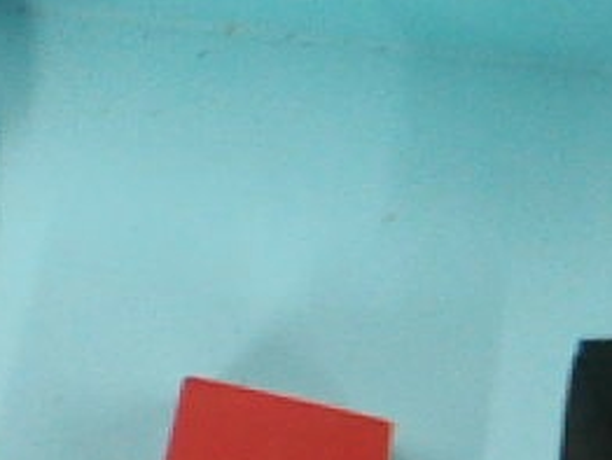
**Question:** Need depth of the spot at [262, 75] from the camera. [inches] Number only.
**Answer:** 9.9

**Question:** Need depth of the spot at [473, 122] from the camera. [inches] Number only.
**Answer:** 10.0

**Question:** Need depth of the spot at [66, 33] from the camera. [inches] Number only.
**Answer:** 10.0

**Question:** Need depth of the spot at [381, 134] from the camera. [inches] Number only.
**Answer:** 9.9

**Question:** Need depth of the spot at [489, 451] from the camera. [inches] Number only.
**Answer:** 9.3

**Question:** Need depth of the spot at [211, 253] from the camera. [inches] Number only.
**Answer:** 9.6

